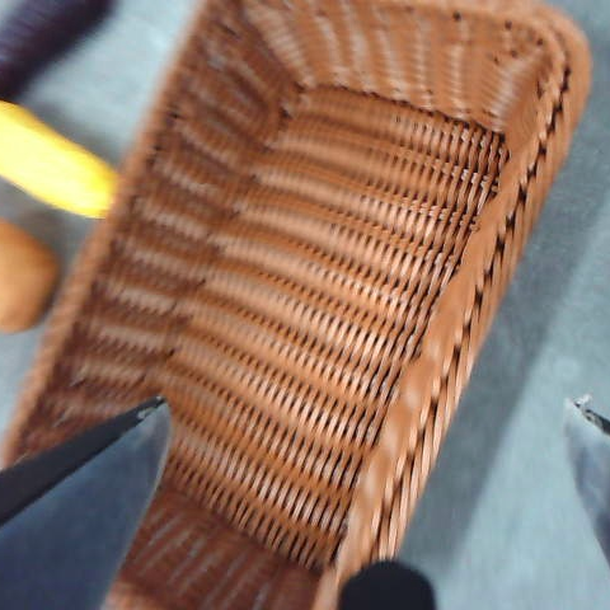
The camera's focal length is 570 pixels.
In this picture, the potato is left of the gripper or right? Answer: Left.
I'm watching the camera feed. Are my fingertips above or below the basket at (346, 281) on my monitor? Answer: Below.
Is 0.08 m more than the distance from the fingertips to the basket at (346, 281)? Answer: No.
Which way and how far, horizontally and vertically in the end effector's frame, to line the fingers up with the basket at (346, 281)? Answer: Left: 0.016 m / down: 0.020 m.
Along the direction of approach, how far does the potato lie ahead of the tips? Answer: 0.185 m.
